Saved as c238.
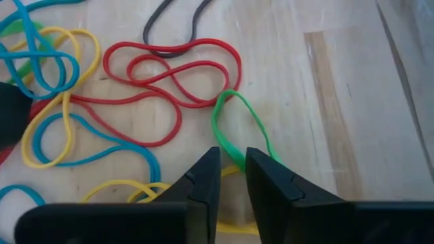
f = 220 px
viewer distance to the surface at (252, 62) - 5 in
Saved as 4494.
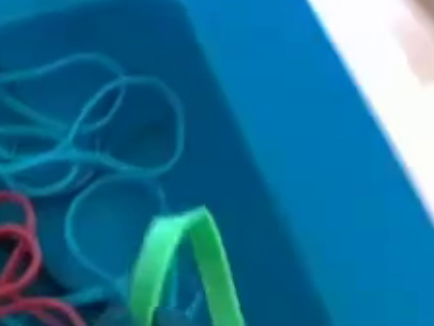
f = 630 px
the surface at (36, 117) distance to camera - 10 in
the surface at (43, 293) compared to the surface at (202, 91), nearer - The surface at (43, 293)
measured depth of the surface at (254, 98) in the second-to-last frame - 5 in
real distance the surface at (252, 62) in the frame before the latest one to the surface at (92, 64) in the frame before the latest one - 4 in
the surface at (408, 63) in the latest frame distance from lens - 12 in
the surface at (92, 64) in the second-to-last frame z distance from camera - 5 in
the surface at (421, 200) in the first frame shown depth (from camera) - 4 in
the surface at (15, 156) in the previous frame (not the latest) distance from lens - 5 in
